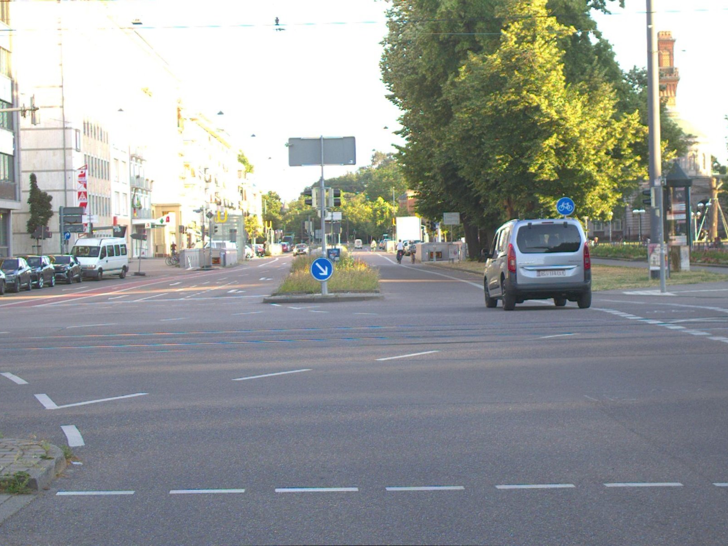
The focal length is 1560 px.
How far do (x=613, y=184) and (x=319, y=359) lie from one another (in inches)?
1523

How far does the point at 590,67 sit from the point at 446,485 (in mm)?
59048

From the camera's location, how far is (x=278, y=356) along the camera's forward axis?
67.7 feet

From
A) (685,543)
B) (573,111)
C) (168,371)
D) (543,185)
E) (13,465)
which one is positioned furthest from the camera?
(543,185)

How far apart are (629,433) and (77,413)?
206 inches

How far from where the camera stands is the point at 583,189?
193 ft

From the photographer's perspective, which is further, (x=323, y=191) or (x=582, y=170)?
(x=582, y=170)

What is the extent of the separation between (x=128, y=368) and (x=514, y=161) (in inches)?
1628

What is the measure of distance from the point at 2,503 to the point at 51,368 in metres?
10.0

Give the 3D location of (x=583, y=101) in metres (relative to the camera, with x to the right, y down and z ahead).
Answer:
(8.32, -6.47, 59.15)

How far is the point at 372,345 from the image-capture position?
22674 mm

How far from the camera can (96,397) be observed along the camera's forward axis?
52.2ft

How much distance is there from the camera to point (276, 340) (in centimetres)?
2432

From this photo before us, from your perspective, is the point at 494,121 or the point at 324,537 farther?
the point at 494,121

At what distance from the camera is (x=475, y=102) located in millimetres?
64793

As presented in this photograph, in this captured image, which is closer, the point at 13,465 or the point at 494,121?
the point at 13,465

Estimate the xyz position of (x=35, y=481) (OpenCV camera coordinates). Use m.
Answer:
(-2.09, 1.31, 9.90)

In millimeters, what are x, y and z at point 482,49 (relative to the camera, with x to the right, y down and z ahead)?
(5239, -9833, 69046)

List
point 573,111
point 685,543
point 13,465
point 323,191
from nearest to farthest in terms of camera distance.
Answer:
1. point 685,543
2. point 13,465
3. point 323,191
4. point 573,111

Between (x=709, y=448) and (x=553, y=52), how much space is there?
47261 millimetres

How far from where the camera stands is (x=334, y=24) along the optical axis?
1042 inches

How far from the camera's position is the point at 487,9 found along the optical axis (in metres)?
66.9

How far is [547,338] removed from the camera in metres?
23.0
